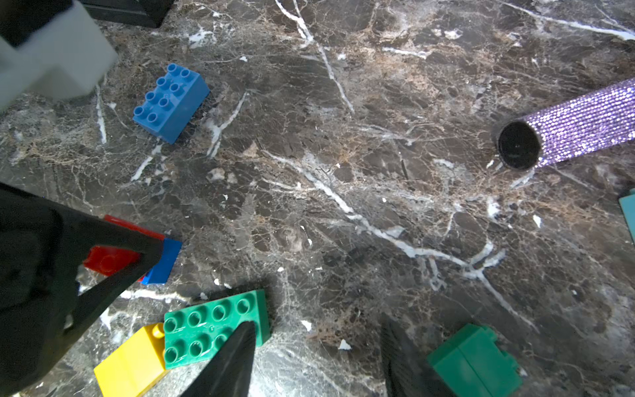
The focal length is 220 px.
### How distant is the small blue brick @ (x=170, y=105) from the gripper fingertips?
The small blue brick @ (x=170, y=105) is 20.9 cm away.

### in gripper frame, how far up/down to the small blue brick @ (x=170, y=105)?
The TCP, moving up or down in gripper coordinates to center on the small blue brick @ (x=170, y=105), needs to go 7.3 cm up.

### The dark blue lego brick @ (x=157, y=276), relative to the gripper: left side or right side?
I'd say left.

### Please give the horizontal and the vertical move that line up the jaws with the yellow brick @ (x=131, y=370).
Correction is 12.3 cm left and 7.1 cm down.

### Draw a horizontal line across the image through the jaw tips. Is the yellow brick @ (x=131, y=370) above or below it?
The yellow brick @ (x=131, y=370) appears below the jaw tips in the image.

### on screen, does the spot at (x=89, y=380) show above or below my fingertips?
The spot at (x=89, y=380) appears below the fingertips in the frame.

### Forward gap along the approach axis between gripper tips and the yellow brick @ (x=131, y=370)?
2.3 cm from the fingertips.

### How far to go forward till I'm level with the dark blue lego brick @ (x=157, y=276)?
The dark blue lego brick @ (x=157, y=276) is 6.4 cm ahead.

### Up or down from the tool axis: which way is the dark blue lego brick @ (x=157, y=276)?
For pointing at the dark blue lego brick @ (x=157, y=276), the required vertical shift in the tool frame is down.

